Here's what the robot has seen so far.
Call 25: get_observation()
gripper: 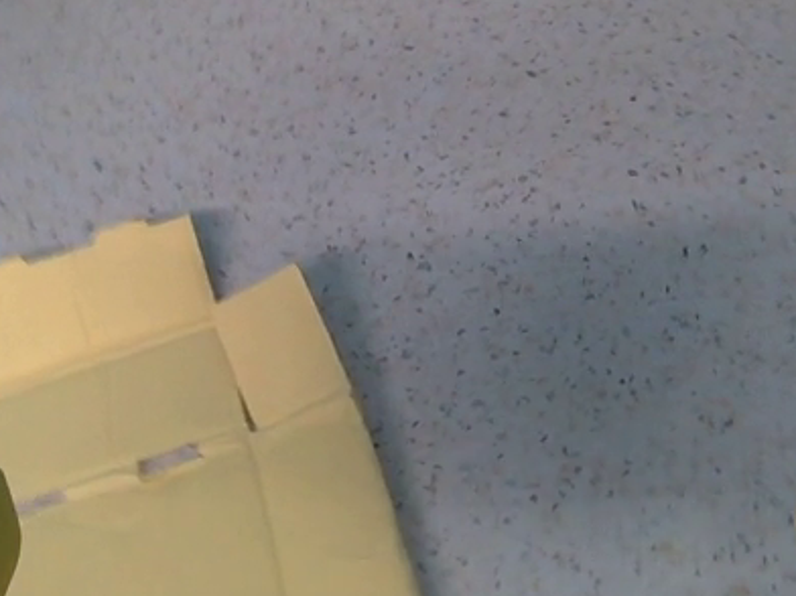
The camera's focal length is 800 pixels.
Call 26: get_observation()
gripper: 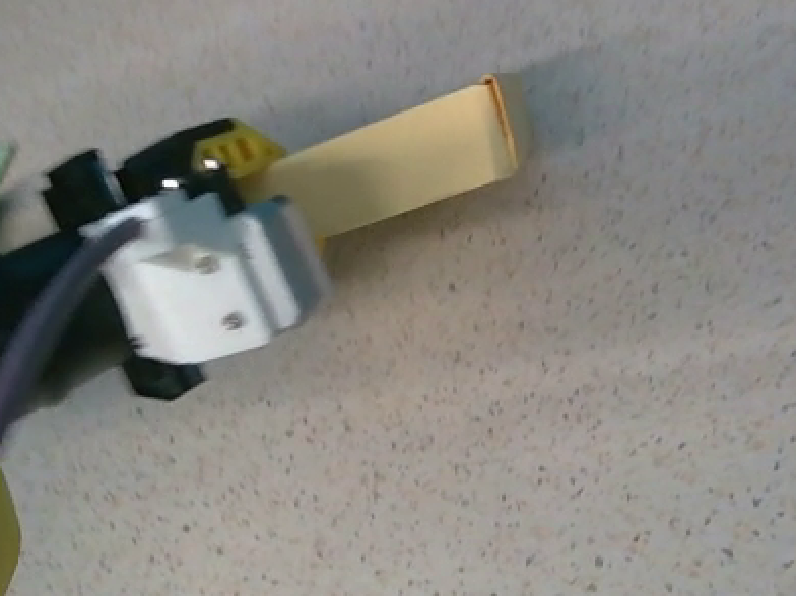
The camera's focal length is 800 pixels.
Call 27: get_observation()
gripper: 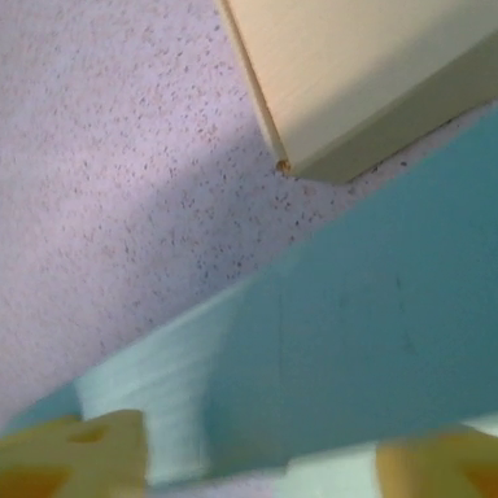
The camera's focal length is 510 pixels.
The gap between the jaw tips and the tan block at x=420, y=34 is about 14 cm.
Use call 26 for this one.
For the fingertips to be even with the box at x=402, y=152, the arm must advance 24 cm.
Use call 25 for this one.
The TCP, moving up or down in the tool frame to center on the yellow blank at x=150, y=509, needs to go 12 cm down.
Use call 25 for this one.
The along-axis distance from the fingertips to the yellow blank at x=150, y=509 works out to 11 cm.
